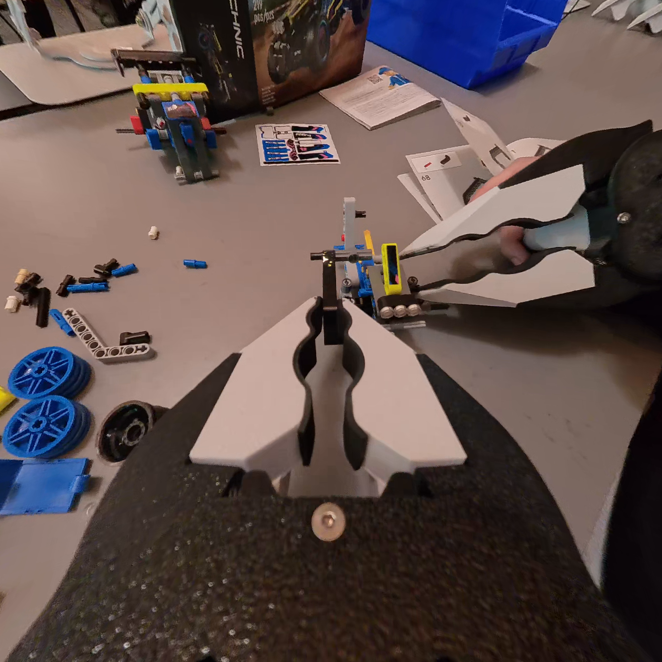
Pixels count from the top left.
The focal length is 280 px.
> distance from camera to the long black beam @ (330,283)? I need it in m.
Approx. 0.160 m
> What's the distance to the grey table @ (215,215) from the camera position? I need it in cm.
Approx. 24.5 cm
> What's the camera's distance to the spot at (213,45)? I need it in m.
Approx. 0.259 m
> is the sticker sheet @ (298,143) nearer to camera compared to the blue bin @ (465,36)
Yes
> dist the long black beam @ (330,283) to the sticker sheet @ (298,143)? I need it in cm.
Approx. 23.9 cm
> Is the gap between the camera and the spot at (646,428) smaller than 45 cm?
Yes
